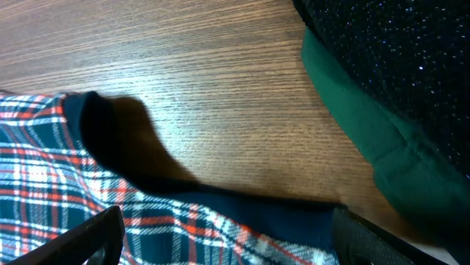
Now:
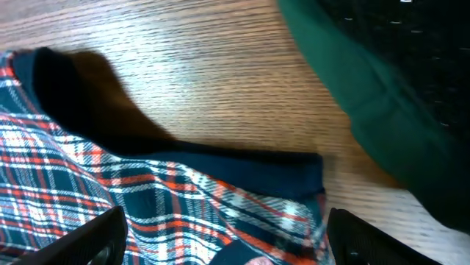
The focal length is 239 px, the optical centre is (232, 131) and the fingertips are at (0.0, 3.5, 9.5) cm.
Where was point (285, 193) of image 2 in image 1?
[311, 241]
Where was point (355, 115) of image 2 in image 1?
[378, 165]
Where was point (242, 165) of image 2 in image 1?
[267, 211]
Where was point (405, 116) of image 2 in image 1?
[426, 169]
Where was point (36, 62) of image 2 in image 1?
[85, 103]
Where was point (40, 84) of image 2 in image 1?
[84, 122]
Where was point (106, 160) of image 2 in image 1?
[129, 198]
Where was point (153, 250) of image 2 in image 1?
out of view
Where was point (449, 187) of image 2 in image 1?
out of view
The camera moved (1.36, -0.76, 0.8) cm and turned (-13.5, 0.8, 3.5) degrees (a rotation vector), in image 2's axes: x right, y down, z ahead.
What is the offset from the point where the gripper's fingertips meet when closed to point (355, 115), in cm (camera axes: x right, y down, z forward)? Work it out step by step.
Match in image 1: (378, 165)
Lens distortion: small
Without the rotation = (378, 165) rotated by (13.5, -0.8, -3.5) degrees = (373, 100)
Shift in x = 373 − 355 = 18 px
Pixels from centre = 373 − 232 = 141 px
Depth = (focal length × move right − pixels from centre × move ahead) / shift = (239 × 1.36 − 141 × 0.8) / 18 = (325.04 − 112.8) / 18 = 212.24 / 18 = 11.8 cm
Right of the camera = (x − centre x) × depth / focal length = (355 − 232) × 11.8 / 239 = 6.1 cm
Down from the camera = (y − centre y) × depth / focal length = (115 − 131) × 11.8 / 239 = -0.8 cm
Offset = (right, down, depth) − fingertips = (6.1, -0.8, 11.8) − (0.0, 3.5, 9.5) = (6.1, -4.3, 2.3) cm
Between the fingers? no
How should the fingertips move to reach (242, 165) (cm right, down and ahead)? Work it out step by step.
Match in image 1: (267, 211)
Lens distortion: small
Without the rotation = (267, 211) rotated by (13.5, -0.8, -3.5) degrees = (265, 150)
Shift in x = 265 − 242 = 23 px
Pixels from centre = 265 − 232 = 33 px
Depth = (focal length × move right − pixels from centre × move ahead) / shift = (239 × 1.36 − 33 × 0.8) / 23 = (325.04 − 26.4) / 23 = 298.64 / 23 = 13.0 cm
Right of the camera = (x − centre x) × depth / focal length = (242 − 232) × 13.0 / 239 = 0.5 cm
Down from the camera = (y − centre y) × depth / focal length = (165 − 131) × 13.0 / 239 = 1.8 cm
Offset = (right, down, depth) − fingertips = (0.5, 1.8, 13.0) − (0.0, 3.5, 9.5) = (0.5, -1.7, 3.5) cm
Between the fingers? no
